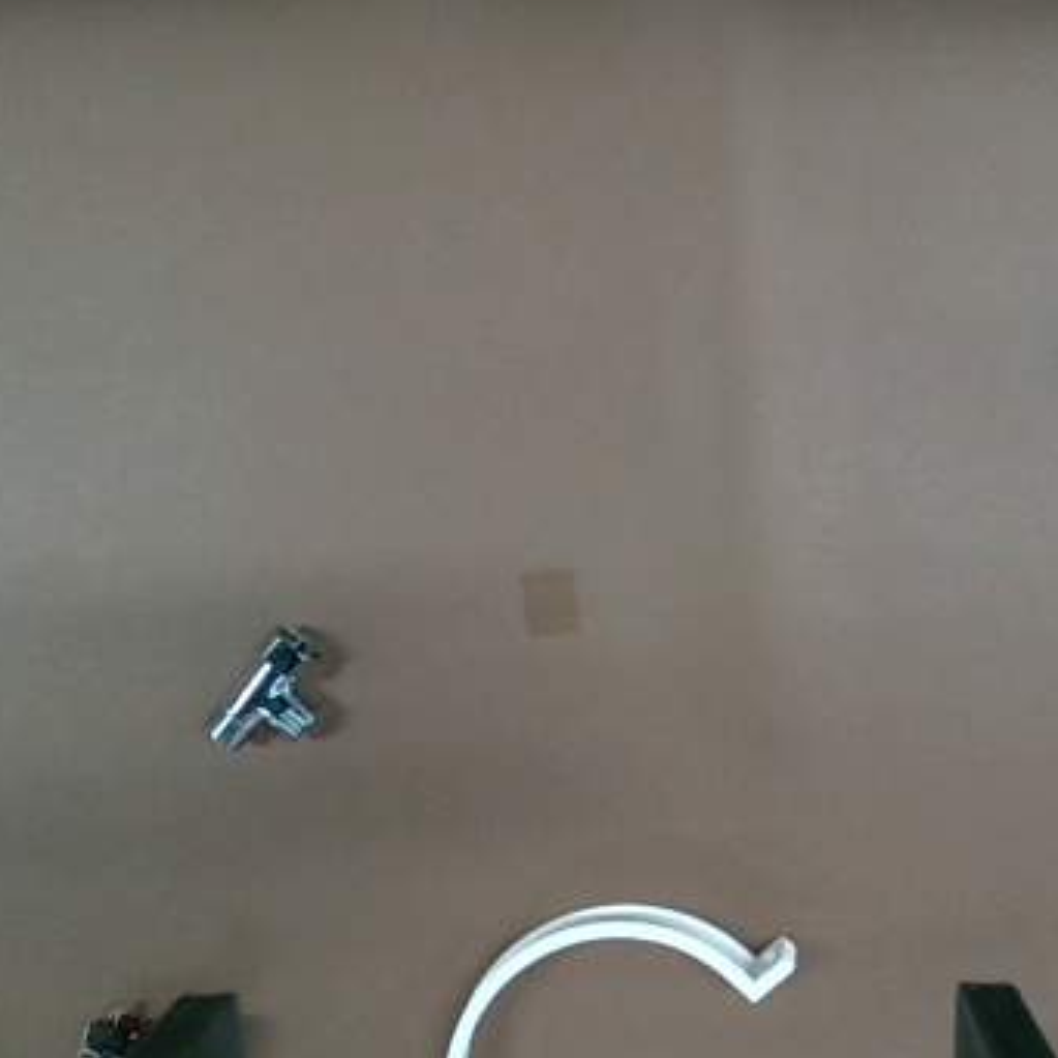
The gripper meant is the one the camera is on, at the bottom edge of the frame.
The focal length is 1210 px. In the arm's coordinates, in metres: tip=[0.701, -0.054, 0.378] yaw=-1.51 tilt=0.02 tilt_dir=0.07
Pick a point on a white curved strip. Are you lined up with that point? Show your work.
White curved strip: at (684, 932)
Where the gripper would land: (662, 636)
Error right in the picture ≈ 0.006 m
Error up in the picture ≈ -0.132 m
Picture right, in the arm's axes = (cos(yaw), sin(yaw)) = (cos(-1.51), sin(-1.51)) = (0.061, -0.998)
Picture up, in the arm's axes = (-sin(yaw), cos(yaw)) = (0.998, 0.061)
Move = error right * picture right + error up * picture up = 0.006 * (0.061, -0.998) + (-0.132) * (0.998, 0.061) = (-0.131, -0.014) m
Target = tip + move = (0.701, -0.054) + (-0.131, -0.014) = (0.570, -0.068) m
Distance to move = sqrt((-0.131)^2 + (-0.014)^2) = 0.132 m
Lined up (within 0.02 m)? 0.132 >= 0.02, so no
